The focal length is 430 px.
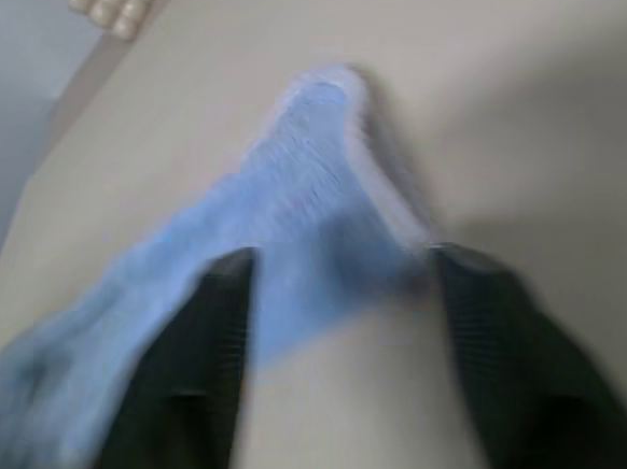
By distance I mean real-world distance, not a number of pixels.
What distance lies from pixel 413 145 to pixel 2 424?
0.33 m

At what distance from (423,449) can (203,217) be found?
0.14 m

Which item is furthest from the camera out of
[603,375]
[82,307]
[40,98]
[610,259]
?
[40,98]

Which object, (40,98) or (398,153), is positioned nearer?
(398,153)

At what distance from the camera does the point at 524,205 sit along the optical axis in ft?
0.36

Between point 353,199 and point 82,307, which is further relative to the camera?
point 82,307

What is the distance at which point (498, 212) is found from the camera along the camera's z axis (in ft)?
0.37

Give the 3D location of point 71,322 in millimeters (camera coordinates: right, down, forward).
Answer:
(-163, 59, 282)

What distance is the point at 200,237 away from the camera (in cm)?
21.1

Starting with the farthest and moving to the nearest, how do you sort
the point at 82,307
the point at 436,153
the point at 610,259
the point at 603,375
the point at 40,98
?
the point at 40,98 > the point at 82,307 > the point at 436,153 > the point at 610,259 > the point at 603,375

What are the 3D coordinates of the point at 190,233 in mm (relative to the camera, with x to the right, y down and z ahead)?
(-63, 0, 216)

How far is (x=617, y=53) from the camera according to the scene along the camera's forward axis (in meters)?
0.10

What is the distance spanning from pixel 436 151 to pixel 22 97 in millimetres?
923

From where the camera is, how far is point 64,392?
264mm

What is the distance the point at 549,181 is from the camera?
0.351 feet

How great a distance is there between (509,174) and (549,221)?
0.02 metres

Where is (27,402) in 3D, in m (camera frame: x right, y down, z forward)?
(-0.198, 0.117, 0.289)

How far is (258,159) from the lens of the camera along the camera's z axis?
0.615 ft

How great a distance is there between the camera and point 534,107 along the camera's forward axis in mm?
115

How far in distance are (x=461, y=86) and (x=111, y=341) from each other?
0.23 meters

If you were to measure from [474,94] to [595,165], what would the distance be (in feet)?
0.14

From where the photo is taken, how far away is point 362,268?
131 mm

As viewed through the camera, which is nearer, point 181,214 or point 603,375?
point 603,375
